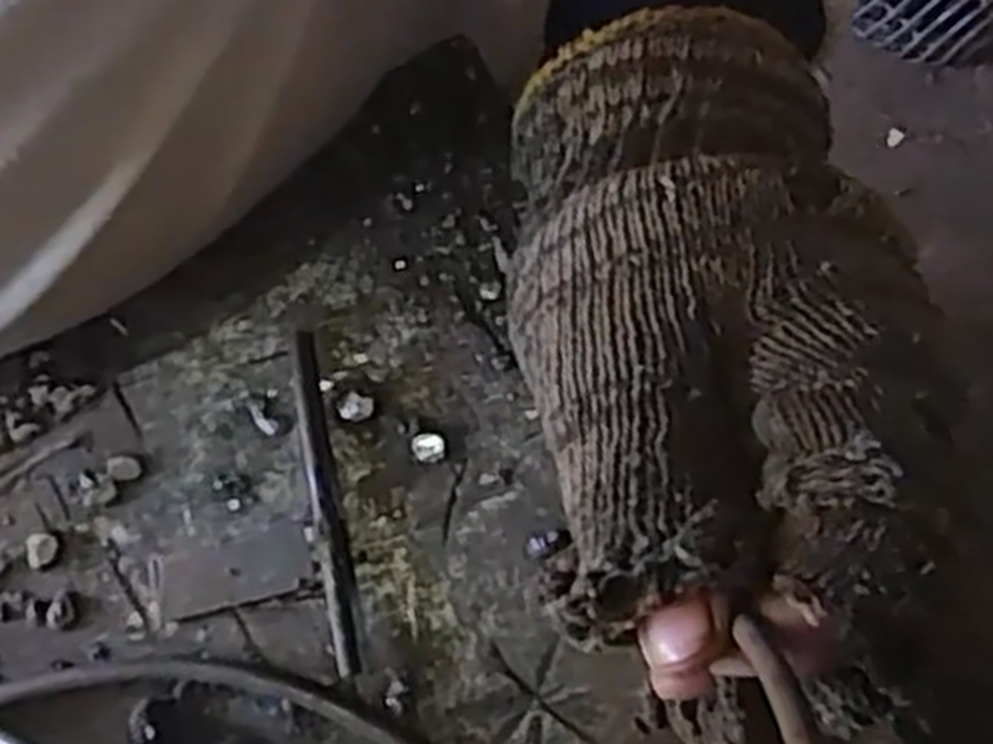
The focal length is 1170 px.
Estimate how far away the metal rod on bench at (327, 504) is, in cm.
29.5
